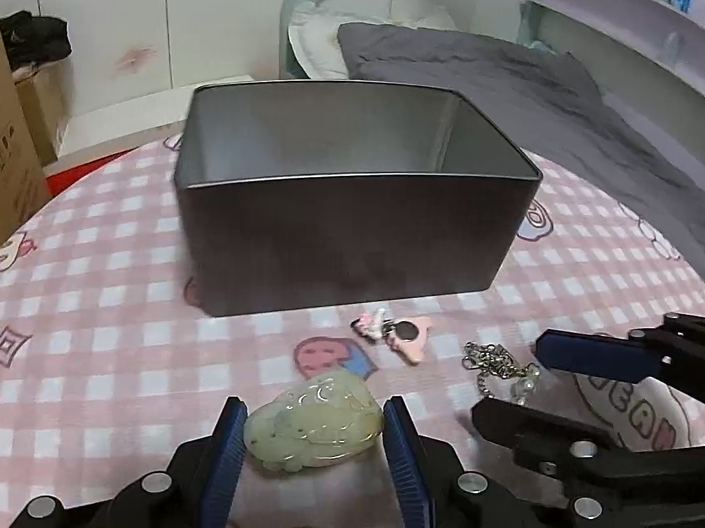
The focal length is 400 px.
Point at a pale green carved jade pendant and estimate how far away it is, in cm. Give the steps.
Location: (314, 430)
Endpoints: (252, 457), (373, 397)
Size in pixels = √((373 - 252)² + (457 - 397)²) = 135 px
True size ≈ 4.2 cm
Distance from the camera = focal length × true size / size in pixels = 400 × 4.2 / 135 = 12.4 cm
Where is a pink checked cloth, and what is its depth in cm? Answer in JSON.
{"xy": [87, 324], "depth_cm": 16.0}
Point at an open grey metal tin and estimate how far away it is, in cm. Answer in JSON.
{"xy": [352, 194], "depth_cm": 12.9}
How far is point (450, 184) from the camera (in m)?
0.131
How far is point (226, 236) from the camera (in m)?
0.134
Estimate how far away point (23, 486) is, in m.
0.111
